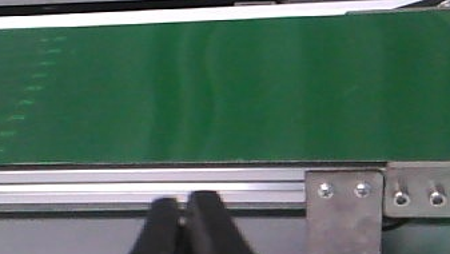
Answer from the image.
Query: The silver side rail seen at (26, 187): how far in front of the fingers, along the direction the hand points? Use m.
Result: 0.173
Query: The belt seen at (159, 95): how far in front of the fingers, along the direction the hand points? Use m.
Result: 0.222
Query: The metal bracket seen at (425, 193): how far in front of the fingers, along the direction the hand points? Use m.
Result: 0.142
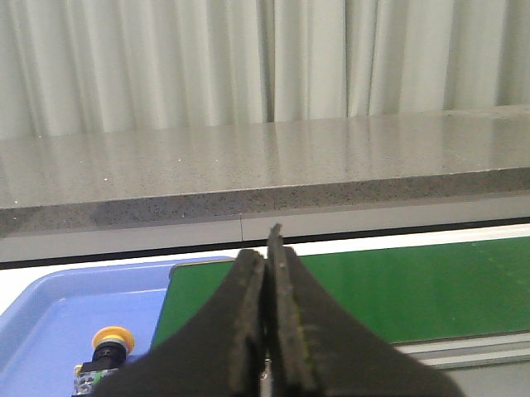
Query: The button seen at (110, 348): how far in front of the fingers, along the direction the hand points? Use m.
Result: 0.203
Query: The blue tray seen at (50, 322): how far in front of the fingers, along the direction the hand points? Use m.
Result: 0.287
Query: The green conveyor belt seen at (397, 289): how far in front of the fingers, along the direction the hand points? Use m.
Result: 0.215
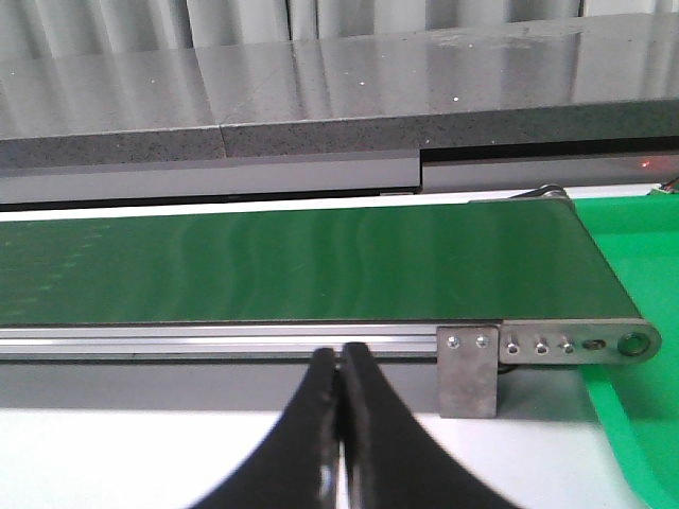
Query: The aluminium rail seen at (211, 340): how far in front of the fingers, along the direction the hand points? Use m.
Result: 0.173
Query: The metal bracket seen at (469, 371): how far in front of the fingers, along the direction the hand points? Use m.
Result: 0.152
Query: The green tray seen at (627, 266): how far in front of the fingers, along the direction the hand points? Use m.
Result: 0.291
